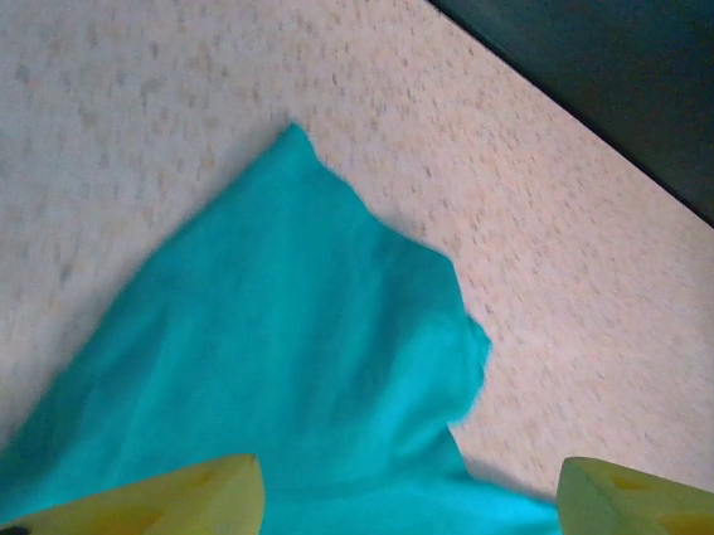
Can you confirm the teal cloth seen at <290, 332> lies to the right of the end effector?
No.
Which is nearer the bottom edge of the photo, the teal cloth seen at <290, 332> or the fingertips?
The fingertips.
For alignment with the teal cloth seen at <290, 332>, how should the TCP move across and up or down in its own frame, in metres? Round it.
Left 0.05 metres, down 0.03 metres.
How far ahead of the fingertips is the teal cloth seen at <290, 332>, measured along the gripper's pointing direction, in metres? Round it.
0.10 metres.
